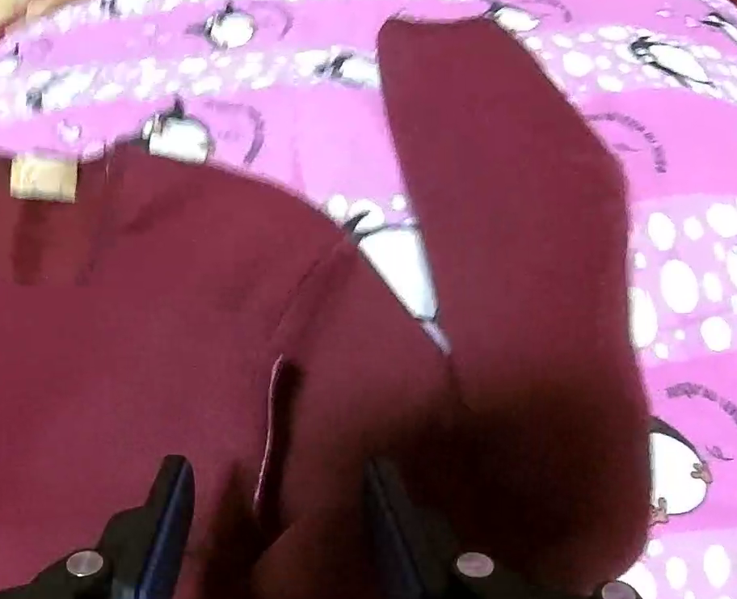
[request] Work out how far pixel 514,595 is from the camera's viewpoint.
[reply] 0.067 m.
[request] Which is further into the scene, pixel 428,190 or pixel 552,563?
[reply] Pixel 428,190.
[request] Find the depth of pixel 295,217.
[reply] 0.181 m.
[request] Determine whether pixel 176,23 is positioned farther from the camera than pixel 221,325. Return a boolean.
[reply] True
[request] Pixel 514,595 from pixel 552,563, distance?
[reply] 0.056 m.
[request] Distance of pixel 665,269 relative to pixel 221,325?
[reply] 0.179 m.
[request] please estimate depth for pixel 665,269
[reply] 0.181 m.
